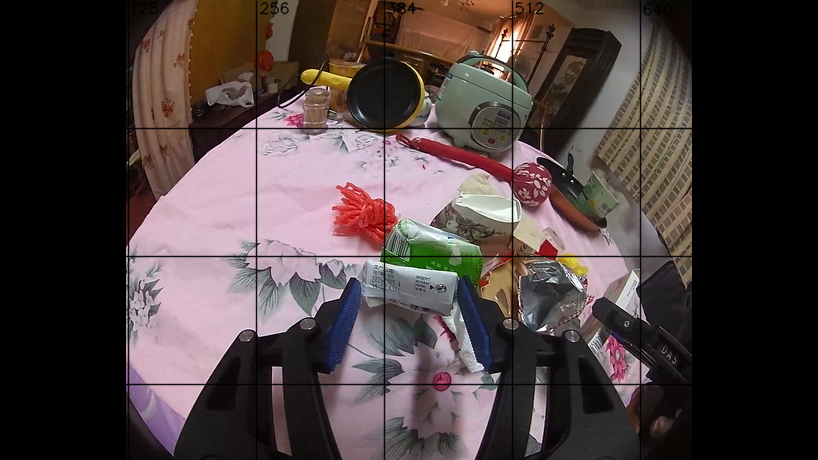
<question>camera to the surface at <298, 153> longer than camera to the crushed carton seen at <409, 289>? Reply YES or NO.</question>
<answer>YES.</answer>
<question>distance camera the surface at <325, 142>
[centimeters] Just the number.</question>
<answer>31.3</answer>
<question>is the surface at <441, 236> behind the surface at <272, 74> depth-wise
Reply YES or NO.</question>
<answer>NO.</answer>
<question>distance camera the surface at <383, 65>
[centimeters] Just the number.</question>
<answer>33.2</answer>
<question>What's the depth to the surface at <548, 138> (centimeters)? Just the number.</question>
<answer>140.5</answer>
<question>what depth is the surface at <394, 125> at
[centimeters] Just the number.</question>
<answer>37.2</answer>
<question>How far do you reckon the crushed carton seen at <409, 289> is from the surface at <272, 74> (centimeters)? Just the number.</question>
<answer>225.6</answer>
